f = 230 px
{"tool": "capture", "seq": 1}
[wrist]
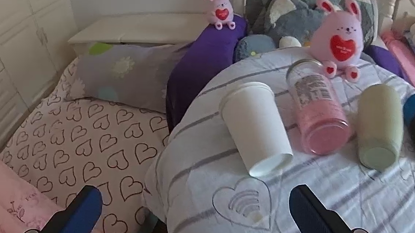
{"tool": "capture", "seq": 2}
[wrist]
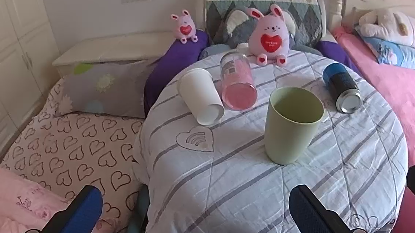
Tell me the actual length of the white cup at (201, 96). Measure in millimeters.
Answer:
roughly 112 millimeters
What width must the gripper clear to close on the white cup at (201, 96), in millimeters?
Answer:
roughly 61 millimeters
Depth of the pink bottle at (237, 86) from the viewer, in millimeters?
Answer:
roughly 401 millimeters
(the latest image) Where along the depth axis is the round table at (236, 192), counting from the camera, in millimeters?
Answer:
roughly 300 millimeters
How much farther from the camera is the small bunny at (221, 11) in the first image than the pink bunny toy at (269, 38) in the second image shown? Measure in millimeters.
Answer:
303 millimeters
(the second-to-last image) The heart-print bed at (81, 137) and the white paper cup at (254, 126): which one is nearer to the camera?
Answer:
the white paper cup
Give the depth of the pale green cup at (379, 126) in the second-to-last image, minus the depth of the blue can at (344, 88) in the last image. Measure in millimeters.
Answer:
-163 millimeters
